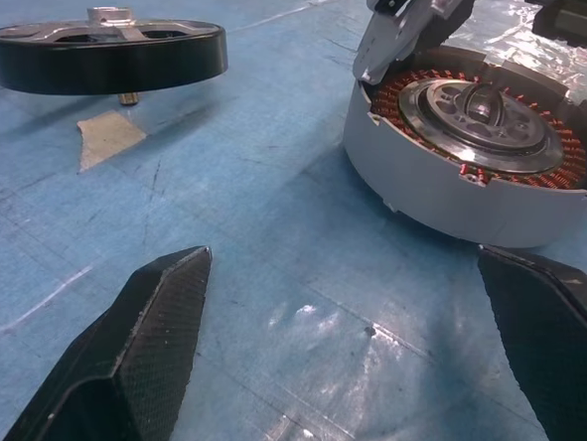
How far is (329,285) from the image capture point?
11.2 cm

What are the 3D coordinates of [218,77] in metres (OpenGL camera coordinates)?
(-0.035, 0.067, -0.184)

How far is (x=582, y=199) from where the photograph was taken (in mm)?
105

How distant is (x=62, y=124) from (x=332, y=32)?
0.167 meters

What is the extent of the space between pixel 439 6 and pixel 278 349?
100mm

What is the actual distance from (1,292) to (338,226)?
3.72 inches

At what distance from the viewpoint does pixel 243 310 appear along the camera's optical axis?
0.337 feet

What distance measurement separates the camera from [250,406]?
0.087 meters

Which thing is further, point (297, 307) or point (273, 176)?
point (273, 176)

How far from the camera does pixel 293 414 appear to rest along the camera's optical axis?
0.087m

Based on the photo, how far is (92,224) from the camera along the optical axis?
11.6cm

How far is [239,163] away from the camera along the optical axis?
14.4 cm

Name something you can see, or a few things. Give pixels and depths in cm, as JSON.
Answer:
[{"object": "rotor", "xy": [103, 55], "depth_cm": 11.8}]

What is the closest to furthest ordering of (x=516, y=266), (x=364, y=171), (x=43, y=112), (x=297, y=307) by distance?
1. (x=516, y=266)
2. (x=297, y=307)
3. (x=364, y=171)
4. (x=43, y=112)

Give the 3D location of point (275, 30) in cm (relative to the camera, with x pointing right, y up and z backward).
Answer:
(-1.0, 11.3, -23.2)

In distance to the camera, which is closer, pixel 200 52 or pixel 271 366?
pixel 271 366

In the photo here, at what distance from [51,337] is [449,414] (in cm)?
9.6

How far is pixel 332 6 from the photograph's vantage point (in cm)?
27.3
